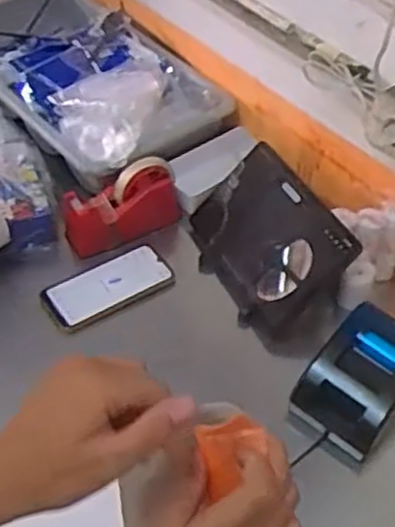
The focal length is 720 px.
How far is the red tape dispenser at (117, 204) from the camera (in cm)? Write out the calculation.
Edge pixels: (65, 230), (174, 184)
True size ≈ 16.9 cm
Size in pixels = √((174 - 65)² + (230 - 184)²) = 118 px
Distance from the camera = focal length × true size / size in pixels = 720 × 16.9 / 118 = 103.1 cm
